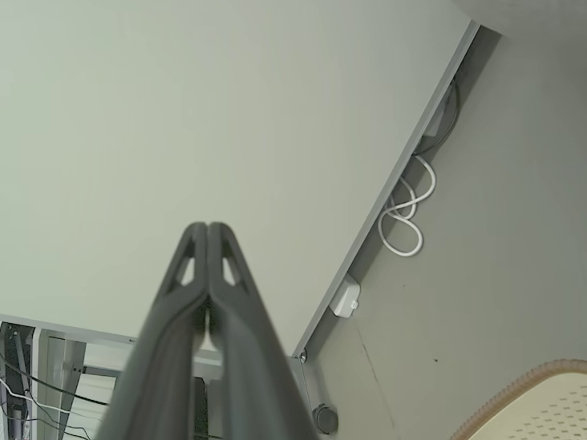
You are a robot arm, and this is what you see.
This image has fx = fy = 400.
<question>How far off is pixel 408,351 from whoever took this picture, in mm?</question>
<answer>805 mm.</answer>
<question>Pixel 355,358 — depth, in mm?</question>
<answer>963 mm.</answer>
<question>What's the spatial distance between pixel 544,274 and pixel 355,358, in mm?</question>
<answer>485 mm.</answer>
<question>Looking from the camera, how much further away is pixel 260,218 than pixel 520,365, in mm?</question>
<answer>239 mm.</answer>
